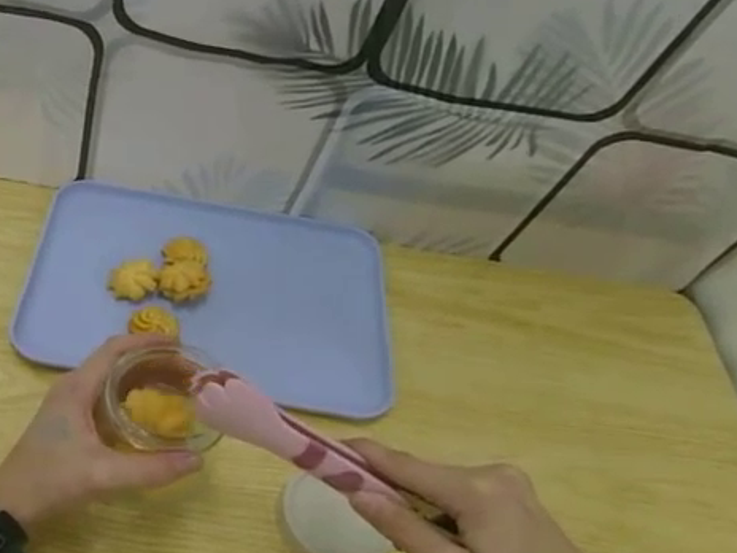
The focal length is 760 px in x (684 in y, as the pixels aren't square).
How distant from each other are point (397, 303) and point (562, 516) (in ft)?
0.71

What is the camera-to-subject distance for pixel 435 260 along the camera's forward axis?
77.5 cm

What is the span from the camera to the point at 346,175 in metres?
0.68

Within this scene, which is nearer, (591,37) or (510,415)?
(591,37)

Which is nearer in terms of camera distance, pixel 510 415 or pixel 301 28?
pixel 301 28

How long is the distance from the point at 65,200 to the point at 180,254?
0.12 metres

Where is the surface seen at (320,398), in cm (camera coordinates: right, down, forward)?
(-3.7, 10.7, 62.2)

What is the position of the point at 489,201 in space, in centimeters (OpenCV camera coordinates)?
(9.9, -7.2, 71.7)

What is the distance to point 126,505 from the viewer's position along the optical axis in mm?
496

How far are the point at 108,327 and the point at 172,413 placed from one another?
0.589ft

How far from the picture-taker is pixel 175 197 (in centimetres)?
69.6

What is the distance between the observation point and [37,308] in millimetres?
556

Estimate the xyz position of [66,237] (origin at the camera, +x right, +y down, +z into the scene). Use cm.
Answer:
(-25.0, -3.7, 61.2)

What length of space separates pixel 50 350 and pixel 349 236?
0.31 meters

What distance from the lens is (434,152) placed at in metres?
0.67

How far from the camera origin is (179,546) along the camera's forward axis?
497 mm

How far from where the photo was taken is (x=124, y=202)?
2.200 ft

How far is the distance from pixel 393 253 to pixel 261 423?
382 millimetres

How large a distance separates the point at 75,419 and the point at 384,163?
0.36 meters

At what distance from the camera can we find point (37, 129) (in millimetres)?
605
